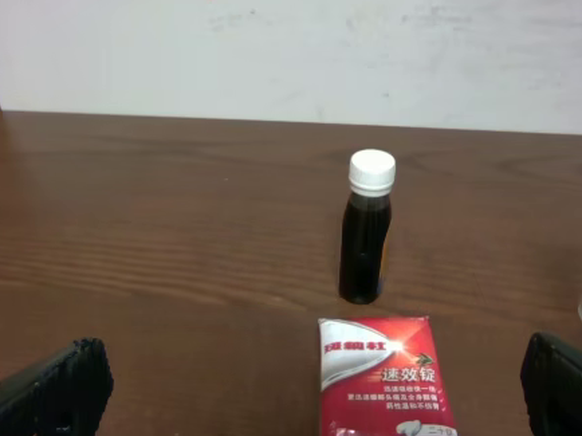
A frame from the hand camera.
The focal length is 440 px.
If this photo were rotated 90 degrees counterclockwise, would the red packet at [385, 403] end up nearer the top or bottom?
A) bottom
B) top
Answer: B
Does hugging the left side of the frame give more or less clearance from the red packet at [385, 403] than hugging the right side?
A) less
B) more
Answer: B
If the image is covered over from the bottom upward, is the white cap at [373, 162] hidden before the red packet at [385, 403]?
A) yes
B) no
Answer: B
